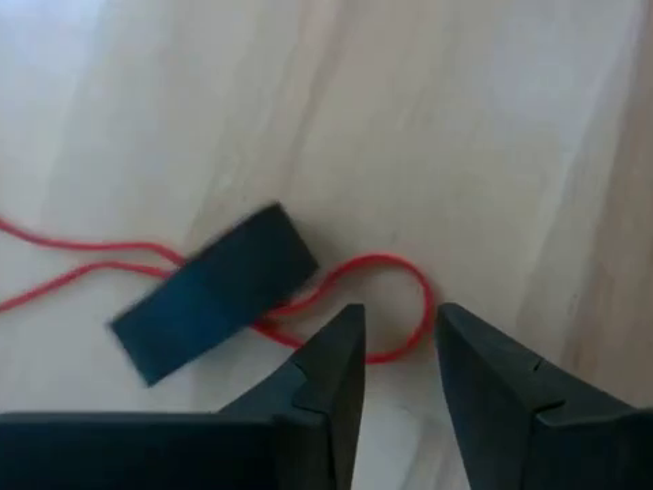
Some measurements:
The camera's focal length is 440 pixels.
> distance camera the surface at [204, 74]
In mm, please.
Approximately 123 mm.
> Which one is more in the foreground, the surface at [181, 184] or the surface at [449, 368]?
The surface at [449, 368] is the nearer one.
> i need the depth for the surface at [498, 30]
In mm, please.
Depth: 105 mm.
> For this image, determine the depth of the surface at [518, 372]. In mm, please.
Approximately 67 mm.
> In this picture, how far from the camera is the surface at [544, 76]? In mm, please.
Its depth is about 103 mm.
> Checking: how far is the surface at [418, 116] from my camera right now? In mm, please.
It's roughly 110 mm from the lens.
